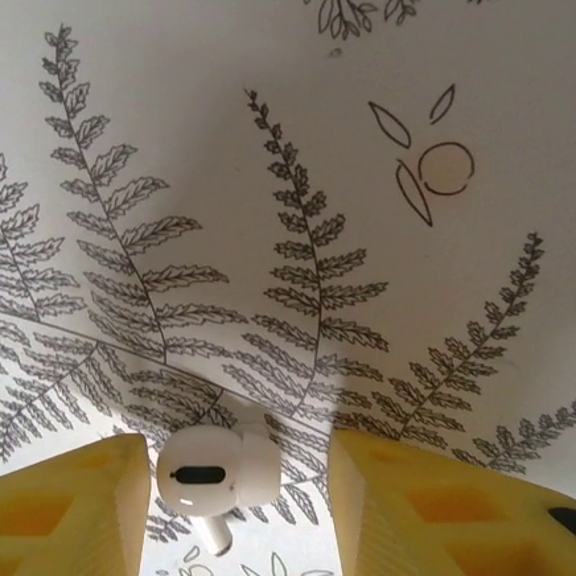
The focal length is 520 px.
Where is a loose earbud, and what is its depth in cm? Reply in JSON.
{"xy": [209, 470], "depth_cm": 8.6}
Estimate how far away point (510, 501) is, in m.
0.065
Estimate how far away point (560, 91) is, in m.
0.062
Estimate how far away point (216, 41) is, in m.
0.068
